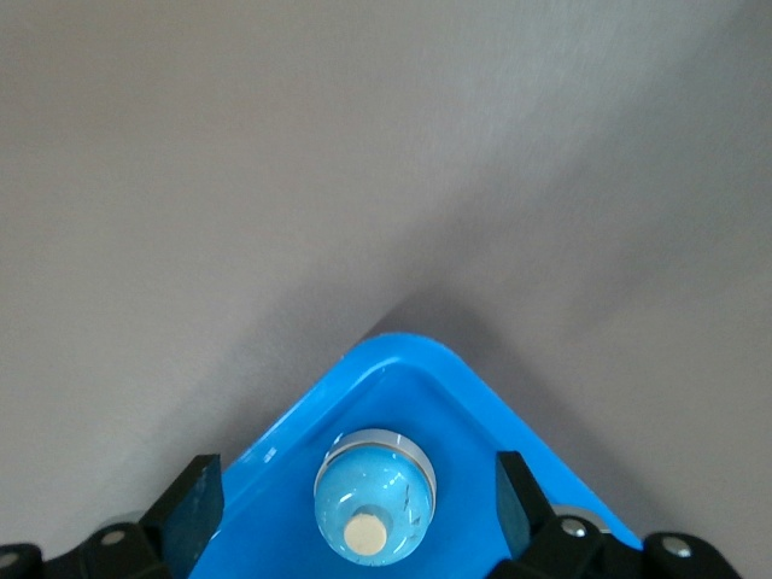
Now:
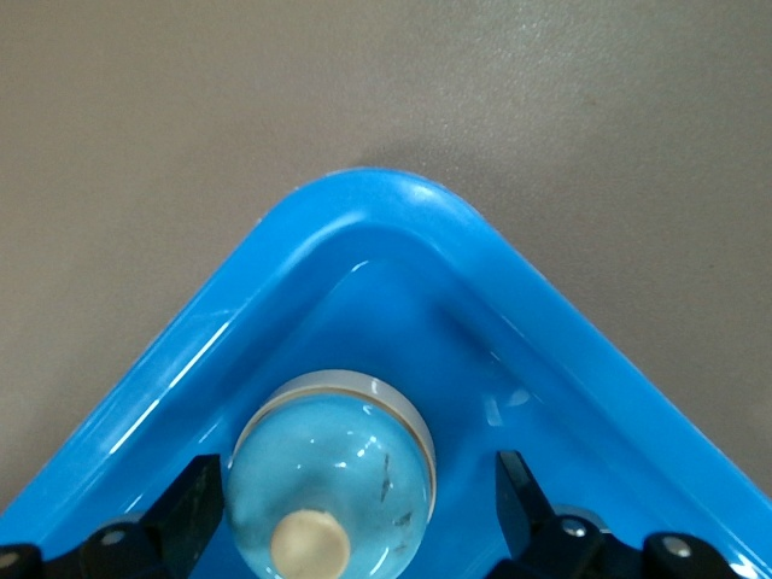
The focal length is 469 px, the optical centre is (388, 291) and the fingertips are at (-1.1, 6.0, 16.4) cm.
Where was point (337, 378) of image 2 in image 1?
[377, 436]
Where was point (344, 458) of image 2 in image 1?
[383, 485]
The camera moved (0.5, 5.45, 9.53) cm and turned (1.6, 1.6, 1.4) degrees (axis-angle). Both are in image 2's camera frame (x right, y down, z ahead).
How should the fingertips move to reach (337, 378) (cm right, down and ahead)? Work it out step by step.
Same point in image 1: (377, 436)
Lens distortion: small
Without the rotation = (377, 436) rotated by (-1.6, -1.6, -1.4) degrees = (367, 451)
Disparity in y = 451 - 378 = 73 px
Pixels from centre = 451 - 291 = 160 px
Depth = (focal length * move down - pixels from centre * move ahead) / disparity = (469 * 5.45 - 160 * 9.53) / 73 = (2556.05 - 1524.8) / 73 = 1031.25 / 73 = 14.1 cm
Right of the camera = (x - centre x) * depth / focal length = (337 - 388) * 14.1 / 469 = -1.5 cm
Down from the camera = (y - centre y) * depth / focal length = (378 - 291) * 14.1 / 469 = 2.6 cm
Offset = (right, down, depth) - fingertips = (-1.5, 2.6, 14.1) - (-1.1, 6.0, 16.4) = (-0.4, -3.4, -2.3) cm
Between the fingers? no
